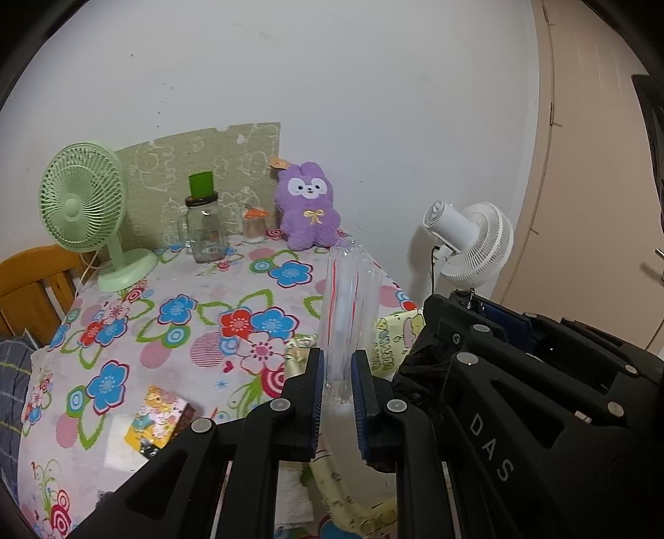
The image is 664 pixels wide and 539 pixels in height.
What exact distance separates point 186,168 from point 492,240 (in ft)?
2.670

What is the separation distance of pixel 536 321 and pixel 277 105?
25.21 inches

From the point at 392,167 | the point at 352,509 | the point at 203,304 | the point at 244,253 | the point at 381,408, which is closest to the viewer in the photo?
the point at 381,408

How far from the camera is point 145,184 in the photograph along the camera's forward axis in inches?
18.16

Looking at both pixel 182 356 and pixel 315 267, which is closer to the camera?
pixel 182 356

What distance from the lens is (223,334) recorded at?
0.336 meters

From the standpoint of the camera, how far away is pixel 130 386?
23.7cm

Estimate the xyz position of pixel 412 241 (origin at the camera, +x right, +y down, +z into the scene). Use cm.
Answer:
(27.1, -16.7, 85.3)

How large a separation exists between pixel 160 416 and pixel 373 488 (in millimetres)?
206

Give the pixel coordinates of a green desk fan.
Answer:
[87, 212]

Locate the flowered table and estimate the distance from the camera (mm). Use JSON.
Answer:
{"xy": [166, 332], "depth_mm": 327}

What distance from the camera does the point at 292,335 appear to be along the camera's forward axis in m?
0.344

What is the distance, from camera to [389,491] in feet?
0.562

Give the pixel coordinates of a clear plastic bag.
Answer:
(351,307)

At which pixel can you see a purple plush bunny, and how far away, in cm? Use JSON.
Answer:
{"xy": [308, 207], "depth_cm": 53.3}

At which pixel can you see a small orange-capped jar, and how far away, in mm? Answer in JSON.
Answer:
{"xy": [255, 222], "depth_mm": 551}

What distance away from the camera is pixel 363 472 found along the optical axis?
18.8cm

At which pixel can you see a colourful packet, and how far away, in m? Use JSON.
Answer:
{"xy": [156, 419], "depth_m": 0.172}

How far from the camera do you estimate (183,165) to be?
482mm

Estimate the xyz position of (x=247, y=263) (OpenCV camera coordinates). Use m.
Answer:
(-0.178, -0.055, 0.501)

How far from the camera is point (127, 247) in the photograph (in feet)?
1.702

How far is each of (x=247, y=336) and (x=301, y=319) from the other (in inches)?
3.32

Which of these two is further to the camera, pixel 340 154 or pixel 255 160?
pixel 340 154
